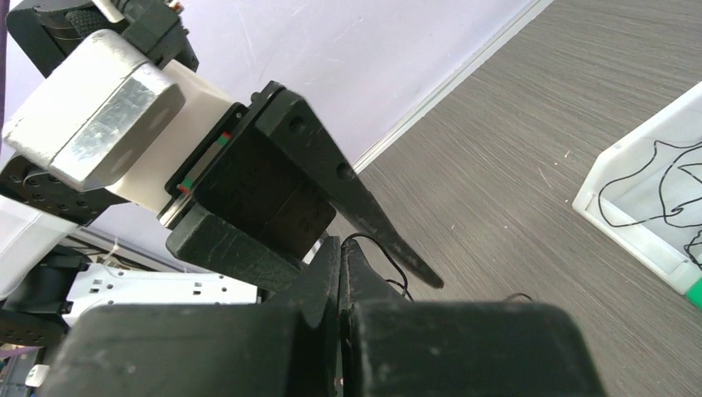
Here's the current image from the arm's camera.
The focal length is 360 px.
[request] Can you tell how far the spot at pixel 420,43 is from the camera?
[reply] Looks like 65.5 centimeters.
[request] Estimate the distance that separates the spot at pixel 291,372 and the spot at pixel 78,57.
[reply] It comes to 11.0 centimeters.
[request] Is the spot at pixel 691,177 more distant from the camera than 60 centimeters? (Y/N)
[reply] N
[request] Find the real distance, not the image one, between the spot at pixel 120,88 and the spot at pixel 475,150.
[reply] That's roughly 50.3 centimeters.
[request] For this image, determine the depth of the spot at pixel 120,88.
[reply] 10.2 centimeters from the camera.
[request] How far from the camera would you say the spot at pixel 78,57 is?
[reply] Somewhere near 9.9 centimeters.
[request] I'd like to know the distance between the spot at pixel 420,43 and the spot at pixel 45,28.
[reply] Around 60.6 centimeters.
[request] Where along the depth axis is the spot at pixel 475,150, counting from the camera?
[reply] About 53.2 centimeters from the camera.
